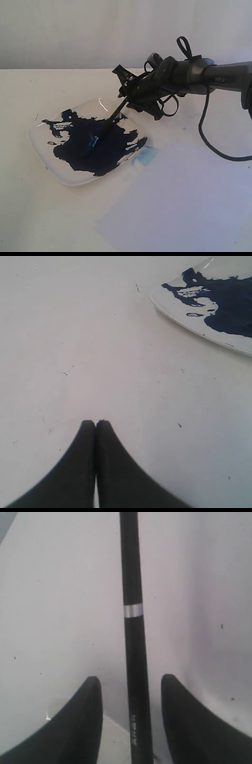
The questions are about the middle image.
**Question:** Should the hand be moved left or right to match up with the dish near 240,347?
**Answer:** right

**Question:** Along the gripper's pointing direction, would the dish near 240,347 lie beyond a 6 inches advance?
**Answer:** yes

